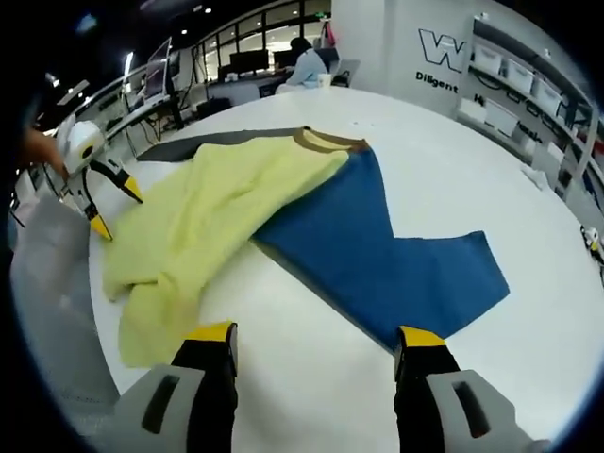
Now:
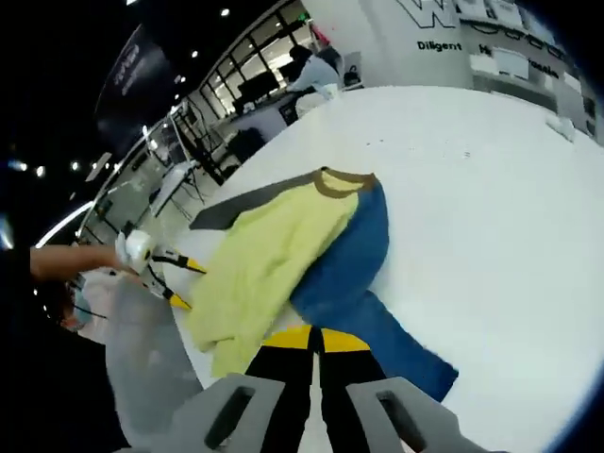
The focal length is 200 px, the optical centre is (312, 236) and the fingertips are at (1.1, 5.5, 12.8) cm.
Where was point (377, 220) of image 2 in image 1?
[368, 178]
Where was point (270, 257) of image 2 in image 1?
[231, 190]
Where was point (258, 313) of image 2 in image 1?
[201, 252]
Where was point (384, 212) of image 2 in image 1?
[378, 174]
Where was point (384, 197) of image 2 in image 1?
[376, 161]
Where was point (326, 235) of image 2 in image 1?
[306, 179]
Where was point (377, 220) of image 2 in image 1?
[367, 178]
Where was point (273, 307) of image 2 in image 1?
[225, 245]
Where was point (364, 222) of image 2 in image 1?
[352, 177]
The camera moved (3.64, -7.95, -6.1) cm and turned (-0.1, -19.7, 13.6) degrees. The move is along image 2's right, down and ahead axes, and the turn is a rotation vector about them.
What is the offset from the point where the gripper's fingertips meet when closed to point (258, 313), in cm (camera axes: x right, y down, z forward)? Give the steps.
Same point in image 1: (201, 252)
Lens distortion: too large to triangulate
Estimated depth ≈ 24.5 cm
Right of the camera ≈ -7.3 cm
Down from the camera ≈ 10.3 cm
From the fingertips = (right, down, depth) - fingertips = (-7.3, 10.3, 24.5) - (1.1, 5.5, 12.8) = (-8.4, 4.8, 11.7) cm
Between the fingers? no
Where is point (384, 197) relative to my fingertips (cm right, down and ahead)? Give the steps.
Same point in image 1: (376, 161)
Lens distortion: too large to triangulate
Estimated depth ≈ 29.4 cm
Right of the camera ≈ 11.2 cm
Down from the camera ≈ -6.0 cm
From the fingertips = (right, down, depth) - fingertips = (11.2, -6.0, 29.4) - (1.1, 5.5, 12.8) = (10.1, -11.5, 16.6) cm
Between the fingers? no
